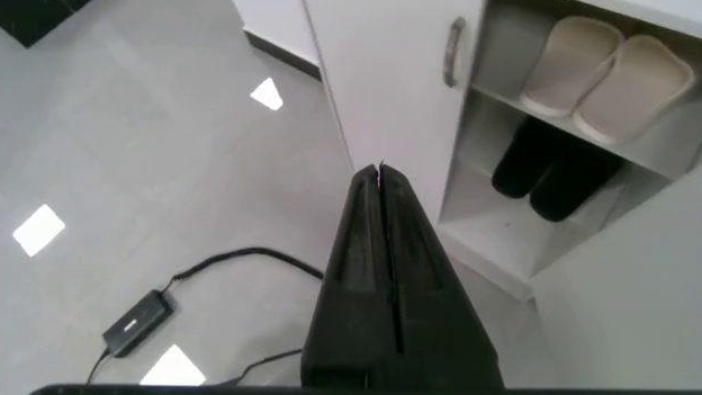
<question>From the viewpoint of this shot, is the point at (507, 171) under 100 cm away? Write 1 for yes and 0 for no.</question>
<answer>1</answer>
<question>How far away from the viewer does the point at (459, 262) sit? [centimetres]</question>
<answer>Roughly 92.9 cm</answer>
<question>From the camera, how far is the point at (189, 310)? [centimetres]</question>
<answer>Roughly 104.3 cm</answer>
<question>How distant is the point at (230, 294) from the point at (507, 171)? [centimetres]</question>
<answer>Roughly 79.2 cm</answer>
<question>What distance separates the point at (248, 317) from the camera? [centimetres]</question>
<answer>Roughly 100.5 cm</answer>
